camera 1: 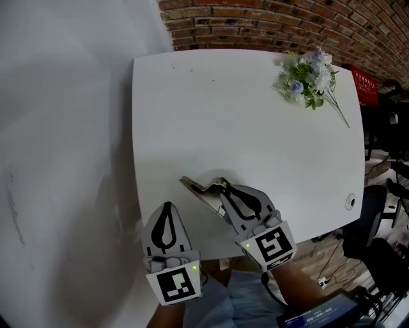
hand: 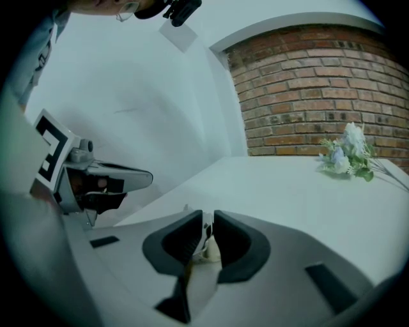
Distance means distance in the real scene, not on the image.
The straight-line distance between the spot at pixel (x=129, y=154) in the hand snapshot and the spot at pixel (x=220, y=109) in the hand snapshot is 43.5cm.
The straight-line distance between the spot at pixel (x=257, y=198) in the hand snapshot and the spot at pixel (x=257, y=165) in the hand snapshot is 16.7cm.
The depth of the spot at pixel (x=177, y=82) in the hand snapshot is 40.8cm.
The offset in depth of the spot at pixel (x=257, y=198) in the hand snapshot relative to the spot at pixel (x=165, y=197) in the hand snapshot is -9.5cm.
